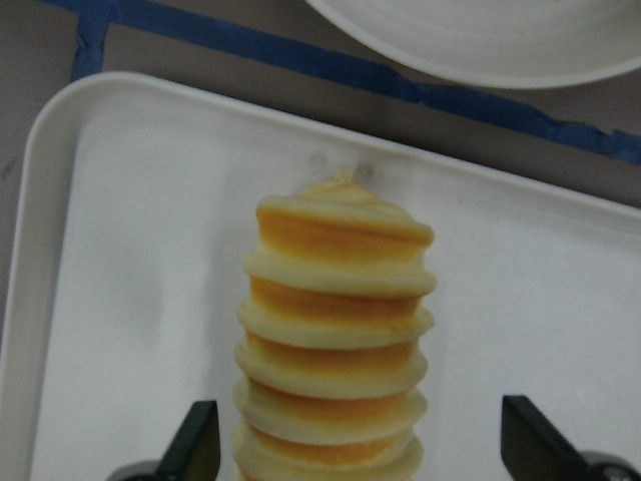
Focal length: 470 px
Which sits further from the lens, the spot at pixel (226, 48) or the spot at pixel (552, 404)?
The spot at pixel (552, 404).
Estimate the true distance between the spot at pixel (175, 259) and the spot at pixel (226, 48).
About 7.8 cm.
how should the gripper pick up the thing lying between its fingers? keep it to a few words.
gently, by its sides
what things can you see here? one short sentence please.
there's a ridged yellow and cream bread-like item on a white tray, part of a white dish, some blue tape and two dark gripper fingers.
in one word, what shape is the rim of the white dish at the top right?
round
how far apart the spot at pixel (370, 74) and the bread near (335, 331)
About 9.1 cm.
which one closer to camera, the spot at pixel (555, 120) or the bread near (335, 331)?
The bread near (335, 331).
